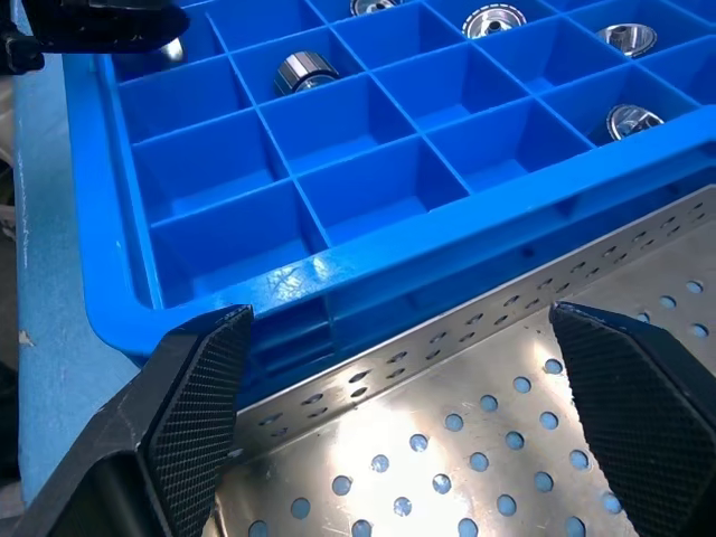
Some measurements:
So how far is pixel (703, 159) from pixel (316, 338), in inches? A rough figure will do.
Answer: 7 inches
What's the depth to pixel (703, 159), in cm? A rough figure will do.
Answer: 17 centimeters
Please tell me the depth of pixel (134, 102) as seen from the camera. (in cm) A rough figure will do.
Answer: 22 centimeters
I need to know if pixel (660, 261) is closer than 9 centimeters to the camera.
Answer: no
